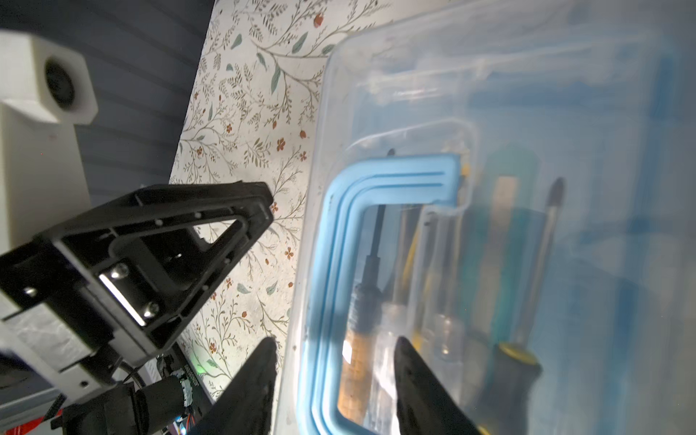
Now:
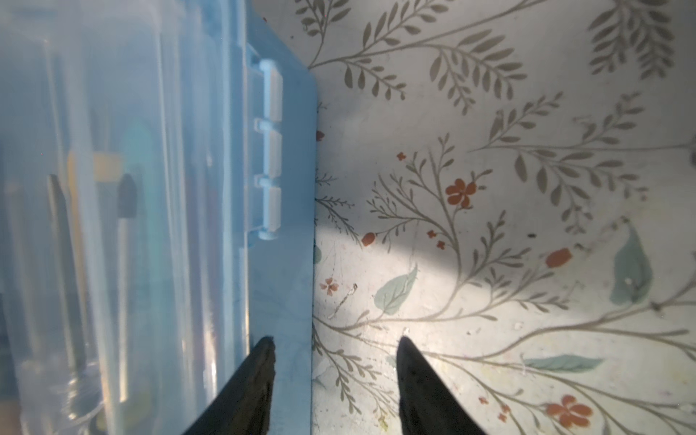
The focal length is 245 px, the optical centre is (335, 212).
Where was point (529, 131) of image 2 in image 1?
out of view
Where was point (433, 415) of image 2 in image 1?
on the gripper
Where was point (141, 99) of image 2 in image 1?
[497, 156]
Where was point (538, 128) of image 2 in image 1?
out of view
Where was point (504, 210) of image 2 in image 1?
out of view
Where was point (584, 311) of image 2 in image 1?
out of view
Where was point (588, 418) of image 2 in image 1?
out of view
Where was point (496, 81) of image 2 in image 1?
out of view
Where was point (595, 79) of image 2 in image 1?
out of view
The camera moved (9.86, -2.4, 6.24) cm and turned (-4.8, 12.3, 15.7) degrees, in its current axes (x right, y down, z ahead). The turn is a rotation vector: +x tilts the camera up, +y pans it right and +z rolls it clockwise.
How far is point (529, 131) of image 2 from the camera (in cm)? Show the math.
Match in image 1: out of view, so can't triangulate
Depth ≈ 10.5 cm
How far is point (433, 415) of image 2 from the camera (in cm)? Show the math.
Match in image 1: it moves with the camera, so can't triangulate
Depth ≈ 6.2 cm
